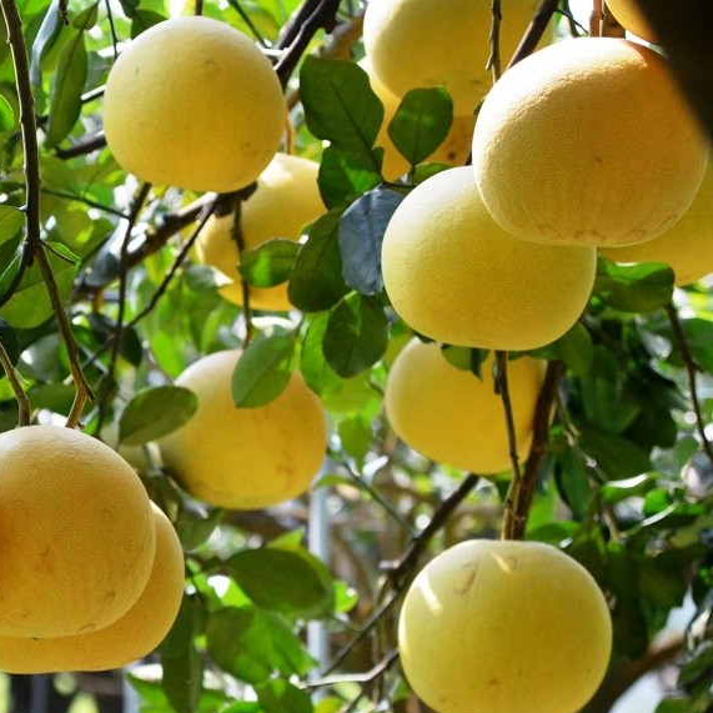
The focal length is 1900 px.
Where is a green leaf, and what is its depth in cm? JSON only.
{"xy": [68, 89], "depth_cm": 133.1}
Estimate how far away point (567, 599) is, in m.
1.24
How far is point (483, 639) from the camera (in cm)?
123.3
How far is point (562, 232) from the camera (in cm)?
99.5
